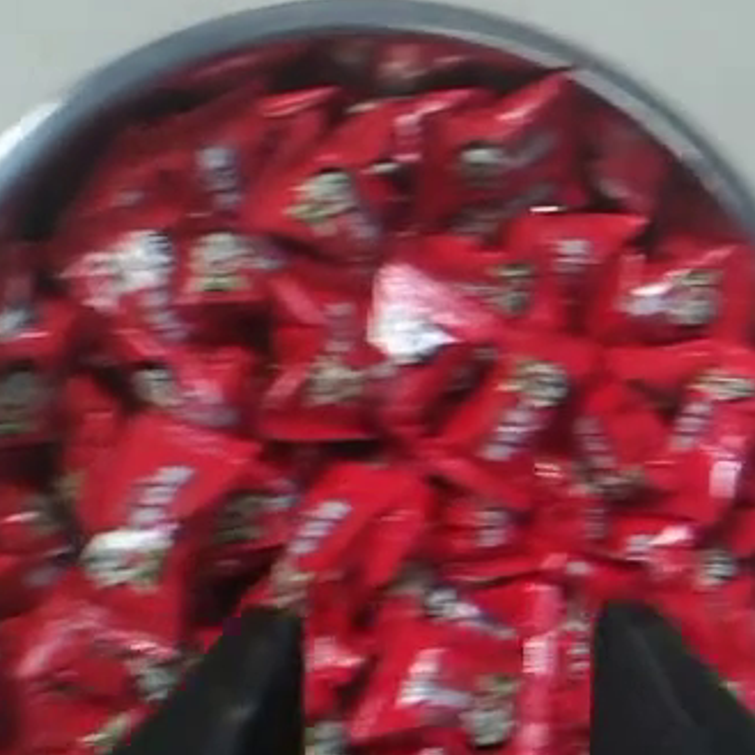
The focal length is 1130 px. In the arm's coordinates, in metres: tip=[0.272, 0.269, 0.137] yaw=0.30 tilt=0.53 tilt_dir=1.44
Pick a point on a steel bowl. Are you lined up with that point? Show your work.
Steel bowl: pixel (19, 175)
Going straight down, the gripper lands at: (281, 593)
Gap right in the image ≈ -0.061 m
Gap up in the image ≈ 0.087 m
Image right, in the arm's axes = (cos(yaw), sin(yaw)) = (cos(0.30), sin(0.30)) = (0.955, 0.296)
Image up, in the arm's axes = (-sin(yaw), cos(yaw)) = (-0.296, 0.955)
Move = gap right · image right + gap up · image up = -0.061 · (0.955, 0.296) + 0.087 · (-0.296, 0.955) = (-0.084, 0.065) m
Target = tip + move = (0.272, 0.269) + (-0.084, 0.065) = (0.188, 0.334) m
Distance to move = √((-0.084)² + 0.065²) = 0.106 m
Lined up (within 0.02 m)? 0.106 ≥ 0.02, so no
